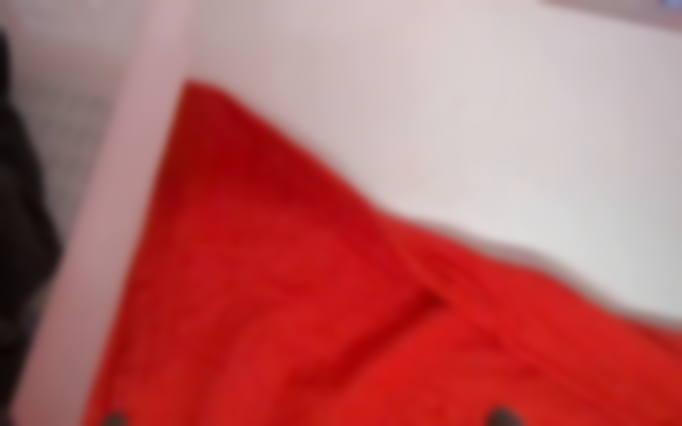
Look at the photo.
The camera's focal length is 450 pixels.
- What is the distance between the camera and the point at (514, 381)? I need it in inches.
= 9.5
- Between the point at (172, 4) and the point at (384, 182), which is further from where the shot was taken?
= point at (384, 182)
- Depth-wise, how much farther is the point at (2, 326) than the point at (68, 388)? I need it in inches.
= 1.0
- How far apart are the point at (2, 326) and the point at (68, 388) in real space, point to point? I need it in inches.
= 1.8
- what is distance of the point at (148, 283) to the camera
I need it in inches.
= 8.3
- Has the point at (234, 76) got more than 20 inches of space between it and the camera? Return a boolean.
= false
